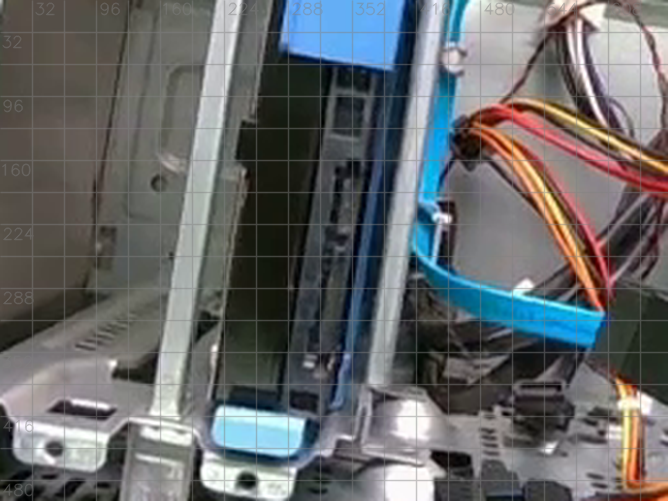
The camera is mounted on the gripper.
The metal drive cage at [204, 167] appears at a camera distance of 19.7 cm.
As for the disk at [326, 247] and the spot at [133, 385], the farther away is the spot at [133, 385].
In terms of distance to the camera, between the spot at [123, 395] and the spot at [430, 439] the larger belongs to the spot at [430, 439].
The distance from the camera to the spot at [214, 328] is 20.8 cm.
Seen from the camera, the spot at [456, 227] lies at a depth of 32.8 cm.
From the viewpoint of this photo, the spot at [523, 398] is 27.8 cm away.
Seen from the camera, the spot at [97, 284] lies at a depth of 35.9 cm.
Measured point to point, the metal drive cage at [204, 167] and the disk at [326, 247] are 2.8 cm apart.
